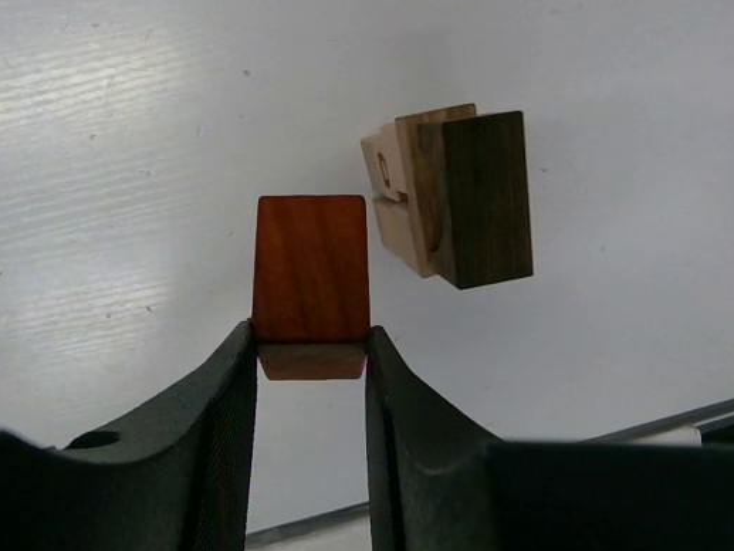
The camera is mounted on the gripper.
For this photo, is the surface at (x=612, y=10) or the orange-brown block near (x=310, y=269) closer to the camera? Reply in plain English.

In the comparison between the surface at (x=612, y=10) and the orange-brown block near (x=310, y=269), the closer to the camera is the orange-brown block near (x=310, y=269).

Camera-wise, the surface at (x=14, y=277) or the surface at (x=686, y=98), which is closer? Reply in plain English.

The nearer to the camera, of the surface at (x=14, y=277) and the surface at (x=686, y=98), is the surface at (x=14, y=277).

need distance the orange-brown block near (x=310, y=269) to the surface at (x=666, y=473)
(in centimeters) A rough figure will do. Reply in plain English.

The Euclidean distance from the orange-brown block near (x=310, y=269) to the surface at (x=666, y=473) measures 11 centimetres.

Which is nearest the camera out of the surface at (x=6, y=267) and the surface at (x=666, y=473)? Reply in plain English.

Of the surface at (x=6, y=267) and the surface at (x=666, y=473), the shallower in depth is the surface at (x=666, y=473).

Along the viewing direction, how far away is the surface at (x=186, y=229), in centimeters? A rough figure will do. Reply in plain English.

The camera is separated from the surface at (x=186, y=229) by 31 centimetres.

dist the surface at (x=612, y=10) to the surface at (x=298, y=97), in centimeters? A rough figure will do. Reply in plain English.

The estimated distance from the surface at (x=298, y=97) to the surface at (x=612, y=10) is 19 centimetres.

